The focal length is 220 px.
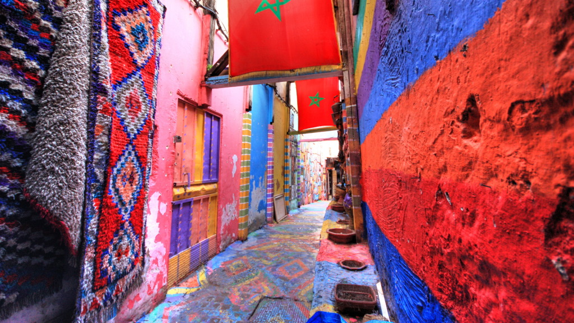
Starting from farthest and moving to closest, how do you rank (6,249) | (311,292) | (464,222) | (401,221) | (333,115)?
1. (333,115)
2. (311,292)
3. (6,249)
4. (401,221)
5. (464,222)

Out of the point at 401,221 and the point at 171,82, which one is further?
the point at 171,82

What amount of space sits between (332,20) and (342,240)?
8.21ft

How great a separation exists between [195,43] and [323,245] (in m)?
3.33

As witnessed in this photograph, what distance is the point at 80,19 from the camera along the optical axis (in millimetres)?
1488

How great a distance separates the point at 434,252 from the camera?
66cm

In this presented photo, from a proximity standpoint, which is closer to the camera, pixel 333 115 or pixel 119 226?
pixel 119 226

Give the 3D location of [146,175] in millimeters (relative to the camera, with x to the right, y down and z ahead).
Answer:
(-1362, 138, 2172)

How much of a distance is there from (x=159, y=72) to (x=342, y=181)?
14.4 ft

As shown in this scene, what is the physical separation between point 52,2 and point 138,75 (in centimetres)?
68

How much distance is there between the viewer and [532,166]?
1.01 ft

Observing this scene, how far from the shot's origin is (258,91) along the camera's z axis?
6203 mm

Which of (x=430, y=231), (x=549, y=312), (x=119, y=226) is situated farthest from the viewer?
(x=119, y=226)

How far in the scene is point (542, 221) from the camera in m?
0.29

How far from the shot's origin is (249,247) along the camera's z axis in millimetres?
4559

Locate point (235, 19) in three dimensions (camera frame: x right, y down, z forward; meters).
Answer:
(-0.62, -1.69, 2.67)

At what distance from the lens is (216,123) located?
4.06 meters

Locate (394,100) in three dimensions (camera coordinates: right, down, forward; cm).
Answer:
(50, -28, 105)

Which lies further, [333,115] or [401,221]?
[333,115]

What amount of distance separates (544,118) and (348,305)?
138 cm

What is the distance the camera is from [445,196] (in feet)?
1.87

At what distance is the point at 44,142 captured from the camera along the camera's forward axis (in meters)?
1.30

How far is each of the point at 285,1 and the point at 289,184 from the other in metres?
6.76
